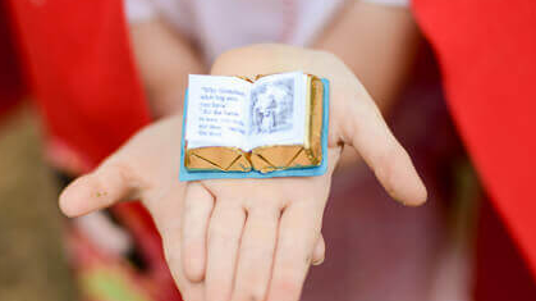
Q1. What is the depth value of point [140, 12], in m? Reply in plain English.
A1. Point [140, 12] sits 0.500 m from the camera.

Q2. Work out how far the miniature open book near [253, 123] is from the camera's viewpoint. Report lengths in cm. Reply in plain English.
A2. In this image, the depth of the miniature open book near [253, 123] is roughly 40.1 cm.

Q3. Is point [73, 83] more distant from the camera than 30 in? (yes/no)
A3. No.

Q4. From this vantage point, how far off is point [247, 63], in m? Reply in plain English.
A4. Point [247, 63] sits 0.419 m from the camera.

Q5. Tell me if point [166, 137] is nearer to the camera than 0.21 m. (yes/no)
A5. No.

